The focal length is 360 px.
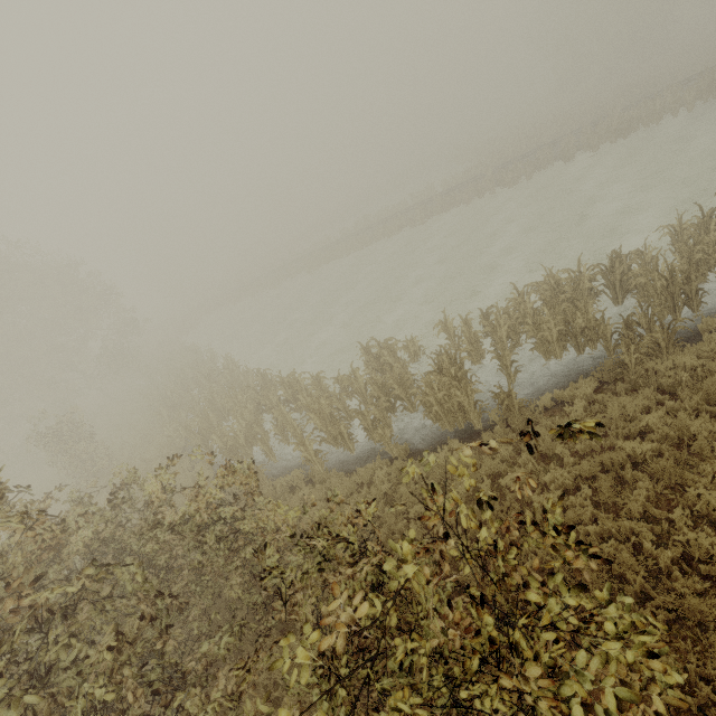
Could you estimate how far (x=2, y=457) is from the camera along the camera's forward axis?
25.0 m

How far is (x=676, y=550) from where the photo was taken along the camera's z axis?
5.48 m

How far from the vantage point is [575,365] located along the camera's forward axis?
32.8 feet

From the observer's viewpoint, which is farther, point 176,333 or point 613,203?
point 176,333

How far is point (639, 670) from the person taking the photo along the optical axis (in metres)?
1.79

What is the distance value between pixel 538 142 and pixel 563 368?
107ft

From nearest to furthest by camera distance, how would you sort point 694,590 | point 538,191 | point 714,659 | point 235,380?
point 714,659 → point 694,590 → point 235,380 → point 538,191

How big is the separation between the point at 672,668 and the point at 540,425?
21.1 feet

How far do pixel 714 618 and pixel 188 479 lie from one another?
14.6 m

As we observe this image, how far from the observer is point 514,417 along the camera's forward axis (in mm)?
8570

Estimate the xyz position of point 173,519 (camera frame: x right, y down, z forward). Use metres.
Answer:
(-3.14, 2.76, 6.10)

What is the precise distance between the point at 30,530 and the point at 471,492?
25.4 ft

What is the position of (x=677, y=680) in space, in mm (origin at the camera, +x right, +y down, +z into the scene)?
(2176, 2199, 2439)

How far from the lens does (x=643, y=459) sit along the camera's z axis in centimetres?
692

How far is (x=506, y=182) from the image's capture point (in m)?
28.1

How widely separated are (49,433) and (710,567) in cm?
2209

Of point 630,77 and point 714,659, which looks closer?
point 714,659

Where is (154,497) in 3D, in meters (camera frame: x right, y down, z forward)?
(-3.35, 2.30, 5.91)

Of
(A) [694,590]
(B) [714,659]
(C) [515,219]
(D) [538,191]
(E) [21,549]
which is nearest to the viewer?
(B) [714,659]

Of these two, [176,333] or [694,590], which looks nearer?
[694,590]
